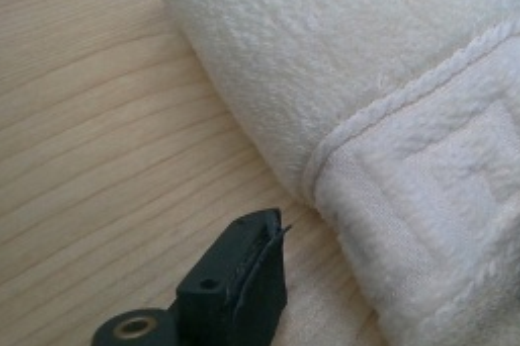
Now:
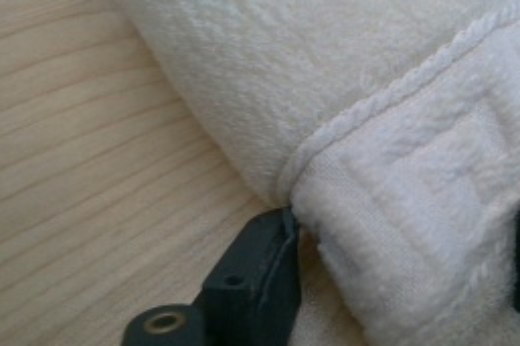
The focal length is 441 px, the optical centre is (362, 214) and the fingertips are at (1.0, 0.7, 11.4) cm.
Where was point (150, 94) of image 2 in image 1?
[203, 107]
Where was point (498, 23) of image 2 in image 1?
[513, 32]
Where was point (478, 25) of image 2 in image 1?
[493, 32]
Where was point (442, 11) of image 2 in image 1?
[458, 18]
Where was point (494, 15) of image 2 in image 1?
[509, 24]
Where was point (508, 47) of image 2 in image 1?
out of view
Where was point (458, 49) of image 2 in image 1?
[473, 53]
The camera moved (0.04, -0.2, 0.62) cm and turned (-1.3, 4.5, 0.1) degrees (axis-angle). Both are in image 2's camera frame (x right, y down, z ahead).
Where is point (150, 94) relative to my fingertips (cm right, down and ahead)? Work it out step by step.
Same point in image 1: (203, 107)
Lens distortion: small, but the parallax is too slight for a reliable depth
Depth by eye ~ 12.6 cm
Right of the camera = (x - centre x) * depth / focal length = (150 - 362) * 12.6 / 441 = -6.1 cm
Down from the camera = (y - centre y) * depth / focal length = (94 - 214) * 12.6 / 441 = -3.4 cm
From the fingertips = (right, down, depth) - fingertips = (-6.1, -3.4, 12.6) - (1.0, 0.7, 11.4) = (-7.1, -4.1, 1.2) cm
Between the fingers? no
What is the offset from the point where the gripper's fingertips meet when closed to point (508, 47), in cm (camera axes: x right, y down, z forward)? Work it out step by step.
Same point in image 1: out of view, so can't triangulate
Depth by eye ~ 11.4 cm
Right of the camera = (x - centre x) * depth / focal length = (508 - 362) * 11.4 / 441 = 3.8 cm
Down from the camera = (y - centre y) * depth / focal length = (47 - 214) * 11.4 / 441 = -4.3 cm
From the fingertips = (right, down, depth) - fingertips = (3.8, -4.3, 11.4) - (1.0, 0.7, 11.4) = (2.8, -5.0, 0.0) cm
Between the fingers? no
